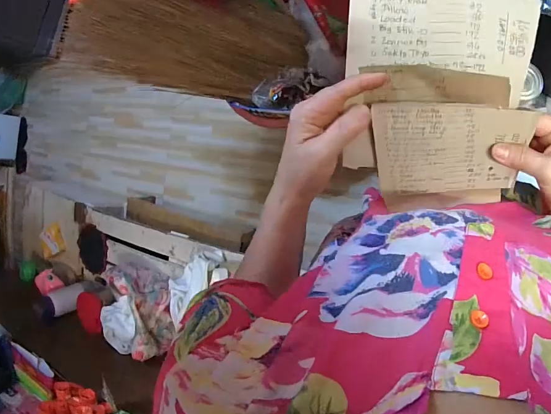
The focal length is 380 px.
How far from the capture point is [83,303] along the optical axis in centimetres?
120.6

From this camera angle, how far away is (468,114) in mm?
267

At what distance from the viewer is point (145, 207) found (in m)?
1.42

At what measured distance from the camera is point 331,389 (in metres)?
0.19

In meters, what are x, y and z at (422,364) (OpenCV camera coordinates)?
(0.079, 0.092, 0.193)

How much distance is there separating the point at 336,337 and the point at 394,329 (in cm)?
3.6

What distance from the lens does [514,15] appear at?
0.739ft

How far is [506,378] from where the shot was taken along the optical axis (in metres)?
0.17

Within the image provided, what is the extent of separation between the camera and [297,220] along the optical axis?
1.188 ft

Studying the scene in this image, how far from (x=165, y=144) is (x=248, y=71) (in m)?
0.67

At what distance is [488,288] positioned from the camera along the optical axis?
22.2 centimetres

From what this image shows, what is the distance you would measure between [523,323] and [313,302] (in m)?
0.14

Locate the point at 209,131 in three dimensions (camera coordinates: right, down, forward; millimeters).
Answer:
(-273, -292, 1479)

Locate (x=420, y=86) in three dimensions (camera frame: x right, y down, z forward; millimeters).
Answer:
(115, -98, 280)

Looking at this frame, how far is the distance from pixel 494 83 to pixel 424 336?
192mm

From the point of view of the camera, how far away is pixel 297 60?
0.90 m
